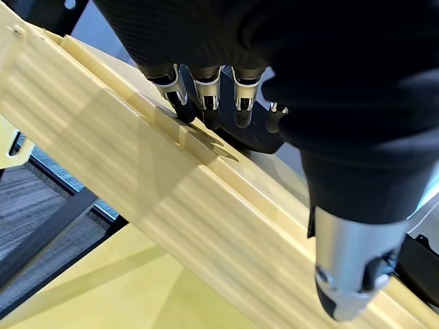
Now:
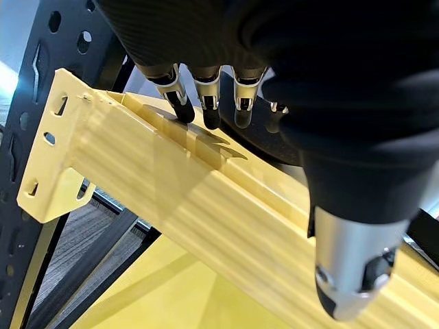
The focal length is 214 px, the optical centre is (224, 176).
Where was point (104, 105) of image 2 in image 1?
[37, 42]
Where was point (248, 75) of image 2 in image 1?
on the gripper
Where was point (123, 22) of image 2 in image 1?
on the gripper
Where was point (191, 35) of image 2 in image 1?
on the gripper
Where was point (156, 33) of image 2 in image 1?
on the gripper
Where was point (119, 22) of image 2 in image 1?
on the gripper
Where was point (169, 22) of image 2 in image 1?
on the gripper
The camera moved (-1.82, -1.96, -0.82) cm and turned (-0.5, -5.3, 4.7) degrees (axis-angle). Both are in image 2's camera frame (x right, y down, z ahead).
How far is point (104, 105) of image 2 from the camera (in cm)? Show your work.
In image 1: (37, 42)
Lens distortion: small
Corrected for the turn = (37, 42) rotated by (0.5, 5.3, -4.7) degrees = (59, 63)
Shift in x = 59 - 104 = -45 px
Pixels from centre = 59 - 224 = -165 px
Depth = (focal length * move right - pixels from centre * move ahead) / shift = (214 * (-1.82) - (-165) * (-0.82)) / (-45) = (-389.48 - 135.3) / (-45) = -524.78 / (-45) = 11.7 cm
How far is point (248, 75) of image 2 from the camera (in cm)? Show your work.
In image 1: it moves with the camera, so can't triangulate
Estimated depth ≈ 12.7 cm
